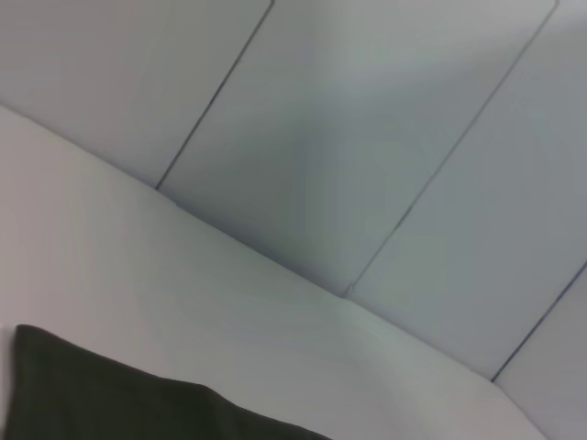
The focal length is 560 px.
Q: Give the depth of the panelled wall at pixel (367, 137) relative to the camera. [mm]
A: Looks like 854 millimetres.
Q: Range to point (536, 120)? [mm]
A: Around 901 millimetres.
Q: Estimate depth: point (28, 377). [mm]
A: 307 millimetres.
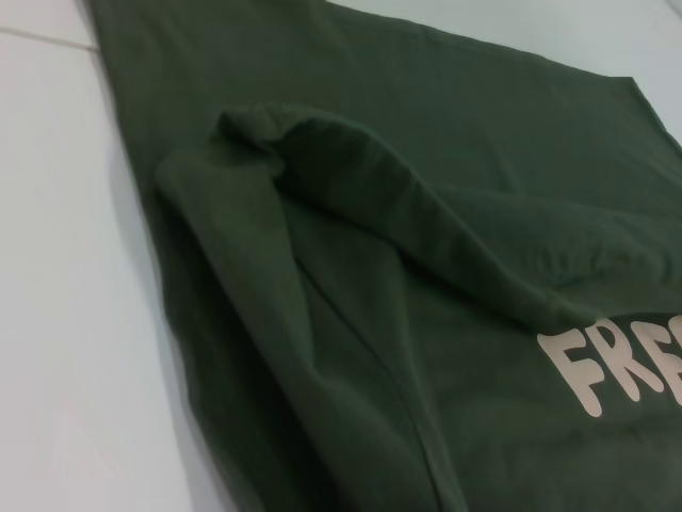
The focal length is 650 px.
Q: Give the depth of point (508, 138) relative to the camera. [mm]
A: Looks like 416 millimetres.
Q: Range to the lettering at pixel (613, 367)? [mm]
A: Around 312 millimetres.
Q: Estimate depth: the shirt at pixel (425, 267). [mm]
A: 282 millimetres.
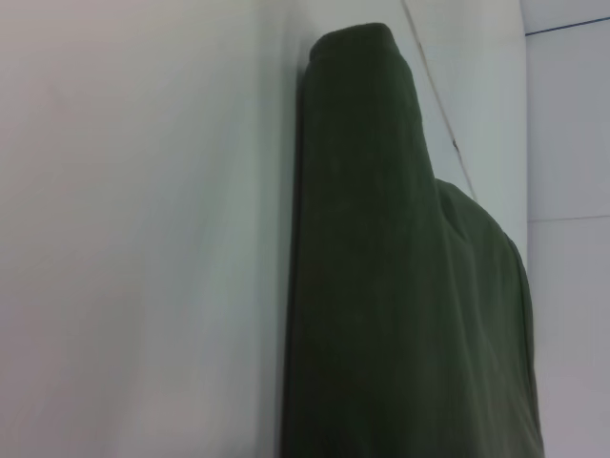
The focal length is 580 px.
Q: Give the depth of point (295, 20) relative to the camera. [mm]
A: Looks like 204 millimetres.
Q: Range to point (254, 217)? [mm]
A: Around 170 millimetres.
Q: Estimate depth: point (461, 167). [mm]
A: 470 millimetres.
